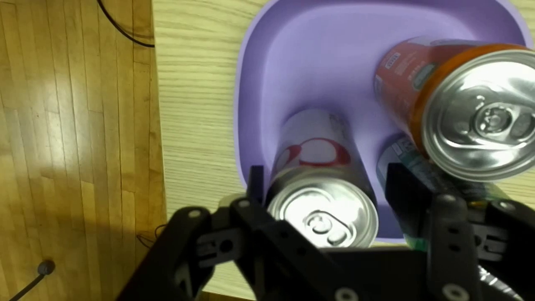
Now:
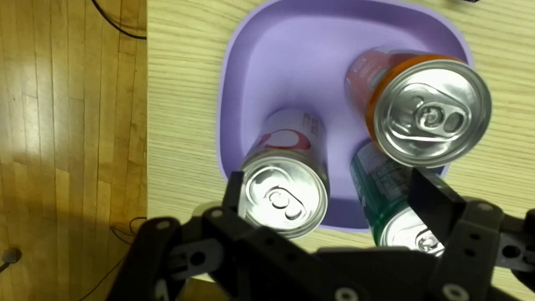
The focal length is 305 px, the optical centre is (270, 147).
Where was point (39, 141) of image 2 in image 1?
[64, 155]
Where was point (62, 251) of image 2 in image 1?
[92, 260]
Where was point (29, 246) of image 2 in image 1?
[62, 257]
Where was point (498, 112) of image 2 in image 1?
out of view
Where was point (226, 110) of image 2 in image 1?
[243, 116]
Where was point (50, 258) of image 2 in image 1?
[81, 268]
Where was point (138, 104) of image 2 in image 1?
[156, 113]
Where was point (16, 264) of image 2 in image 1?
[50, 276]
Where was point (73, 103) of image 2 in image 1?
[93, 116]
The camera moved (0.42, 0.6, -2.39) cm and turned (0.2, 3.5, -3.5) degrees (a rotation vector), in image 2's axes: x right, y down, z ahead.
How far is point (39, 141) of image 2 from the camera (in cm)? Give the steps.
Same point in image 1: (64, 155)
Lens distortion: small
Without the rotation = (64, 155) rotated by (-0.2, -3.5, 3.5) degrees = (36, 143)
Shift in x = 36 - 39 = -3 px, too small to triangulate
Depth ≈ 119.2 cm
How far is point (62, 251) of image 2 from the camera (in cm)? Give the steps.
Same point in image 1: (92, 260)
Lens distortion: small
Without the rotation = (92, 260) rotated by (-0.2, -3.5, 3.5) degrees = (59, 254)
Shift in x = 59 - 62 = -3 px, too small to triangulate
Depth ≈ 139.8 cm
